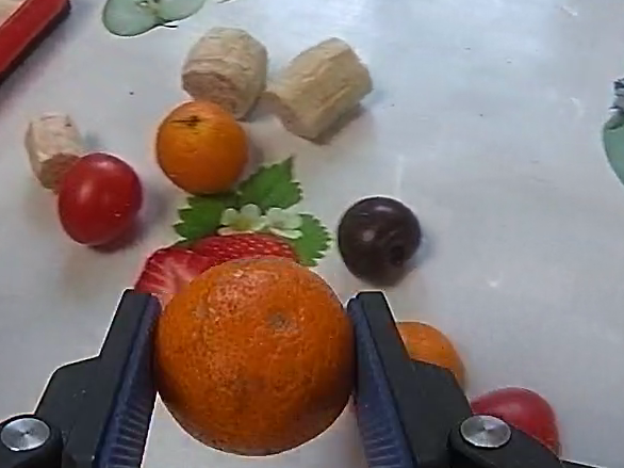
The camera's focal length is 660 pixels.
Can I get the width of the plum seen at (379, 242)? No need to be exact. ~3 cm
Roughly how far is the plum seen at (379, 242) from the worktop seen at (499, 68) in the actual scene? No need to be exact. ~12 cm
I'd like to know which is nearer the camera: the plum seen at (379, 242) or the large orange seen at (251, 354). the large orange
